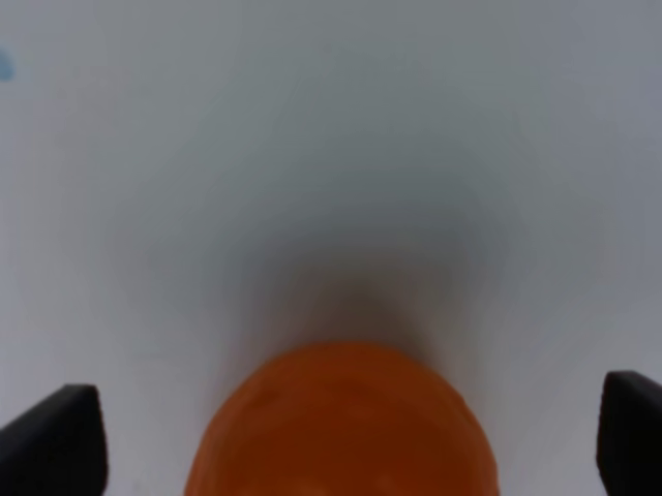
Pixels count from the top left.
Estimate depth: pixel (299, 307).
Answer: 166 mm, roughly.
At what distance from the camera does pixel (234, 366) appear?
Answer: It's about 169 mm away.
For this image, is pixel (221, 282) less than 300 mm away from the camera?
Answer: yes
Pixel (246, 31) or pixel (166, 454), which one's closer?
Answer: Pixel (246, 31), I think.
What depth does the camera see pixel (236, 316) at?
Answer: Somewhere near 166 mm.
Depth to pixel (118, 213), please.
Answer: Somewhere near 157 mm.
